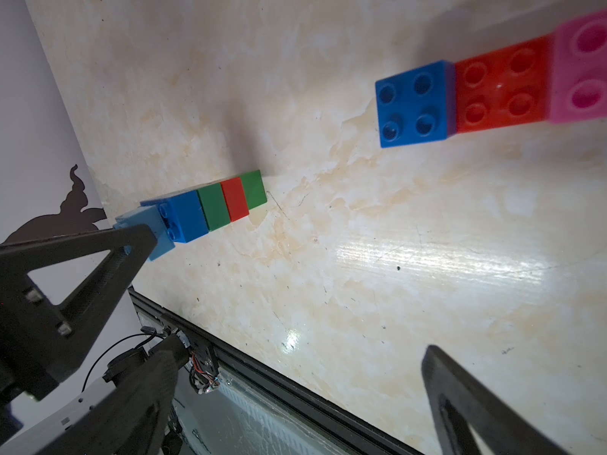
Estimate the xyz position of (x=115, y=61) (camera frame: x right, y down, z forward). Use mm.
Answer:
(-267, -220, 351)

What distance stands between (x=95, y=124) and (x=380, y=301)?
0.576 metres

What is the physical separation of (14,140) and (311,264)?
0.711 meters

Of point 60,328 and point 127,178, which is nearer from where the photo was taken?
point 60,328

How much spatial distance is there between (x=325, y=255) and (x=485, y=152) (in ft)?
0.457

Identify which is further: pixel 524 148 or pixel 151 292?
pixel 151 292

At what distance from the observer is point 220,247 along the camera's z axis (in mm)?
343

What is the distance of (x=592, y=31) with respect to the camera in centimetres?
8.3

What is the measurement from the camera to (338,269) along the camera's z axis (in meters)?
0.235

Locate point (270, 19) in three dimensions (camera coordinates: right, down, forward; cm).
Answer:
(-2.5, -15.0, 19.2)

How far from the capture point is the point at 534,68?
0.349ft

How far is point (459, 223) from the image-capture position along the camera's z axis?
164 mm

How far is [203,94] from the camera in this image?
10.42 inches

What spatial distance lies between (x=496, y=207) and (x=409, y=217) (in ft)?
0.159

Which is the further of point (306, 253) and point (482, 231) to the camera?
point (306, 253)

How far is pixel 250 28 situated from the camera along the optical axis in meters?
0.205

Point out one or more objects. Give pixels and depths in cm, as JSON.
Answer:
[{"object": "blue brick", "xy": [411, 104], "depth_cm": 12.1}, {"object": "red brick", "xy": [502, 88], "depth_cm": 11.5}]

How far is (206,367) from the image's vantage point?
1.607 feet
